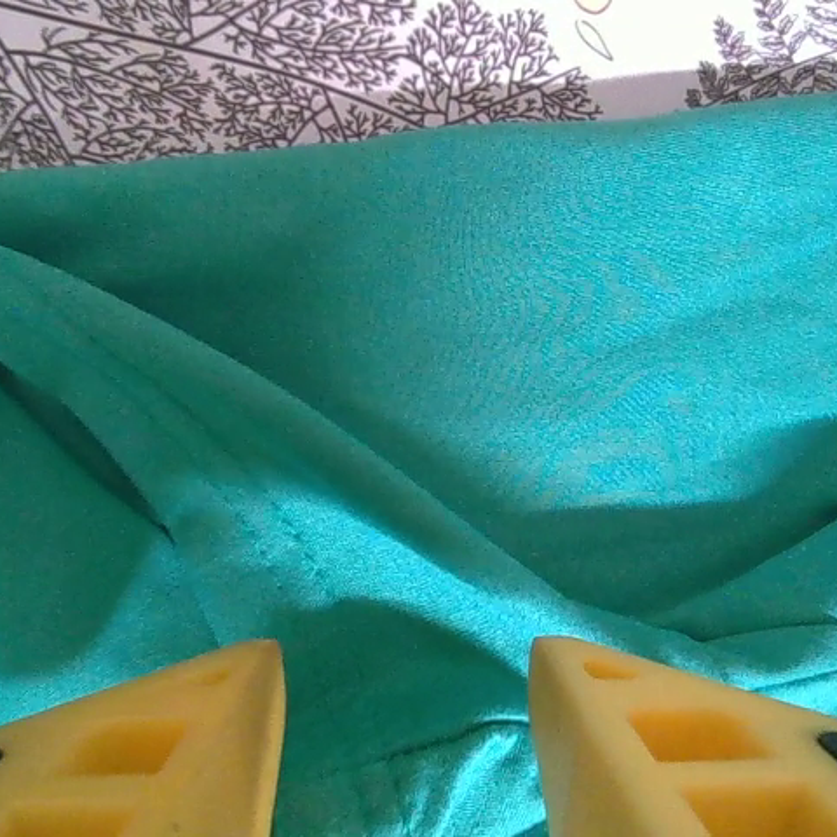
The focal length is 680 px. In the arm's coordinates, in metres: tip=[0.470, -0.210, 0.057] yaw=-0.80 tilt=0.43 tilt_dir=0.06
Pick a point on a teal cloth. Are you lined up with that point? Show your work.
Teal cloth: pixel (410, 405)
Going straight down, the gripper lands at: (368, 606)
Error right in the picture ≈ 0.012 m
Error up in the picture ≈ 0.033 m
Picture right, in the arm's axes = (cos(yaw), sin(yaw)) = (cos(-0.80), sin(-0.80)) = (0.697, -0.717)
Picture up, in the arm's axes = (-sin(yaw), cos(yaw)) = (0.717, 0.697)
Move = error right · picture right + error up · picture up = 0.012 · (0.697, -0.717) + 0.033 · (0.717, 0.697) = (0.032, 0.014) m
Target = tip + move = (0.470, -0.210) + (0.032, 0.014) = (0.502, -0.196) m
Distance to move = √(0.032² + 0.014²) = 0.035 m
Lined up (within 0.02 m)? 0.035 ≥ 0.02, so no
